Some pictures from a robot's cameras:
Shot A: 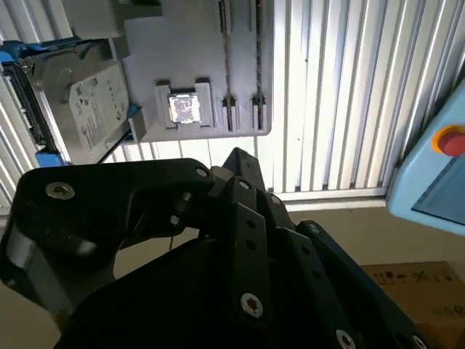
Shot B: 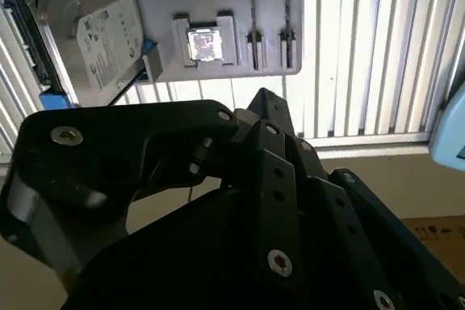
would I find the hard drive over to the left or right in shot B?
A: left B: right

A

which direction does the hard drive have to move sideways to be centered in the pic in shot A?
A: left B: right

B

